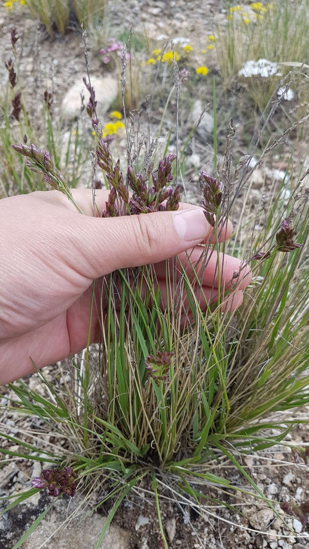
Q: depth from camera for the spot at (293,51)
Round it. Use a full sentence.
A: In this image, the depth of the spot at (293,51) is roughly 0.74 m.
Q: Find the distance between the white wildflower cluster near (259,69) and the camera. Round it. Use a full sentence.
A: The depth of the white wildflower cluster near (259,69) is 0.71 m.
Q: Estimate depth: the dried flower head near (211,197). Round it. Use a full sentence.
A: The z-distance from the camera to the dried flower head near (211,197) is 0.28 m.
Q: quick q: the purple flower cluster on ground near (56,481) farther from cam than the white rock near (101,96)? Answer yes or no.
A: no
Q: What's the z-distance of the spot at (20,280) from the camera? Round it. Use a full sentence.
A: The distance from the camera to the spot at (20,280) is 0.33 m.
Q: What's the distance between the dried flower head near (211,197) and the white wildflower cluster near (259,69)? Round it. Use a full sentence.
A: distance from the dried flower head near (211,197) to the white wildflower cluster near (259,69) is roughly 0.51 m
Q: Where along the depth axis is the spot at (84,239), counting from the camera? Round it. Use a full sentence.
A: The spot at (84,239) appears at a camera distance of 0.33 m.
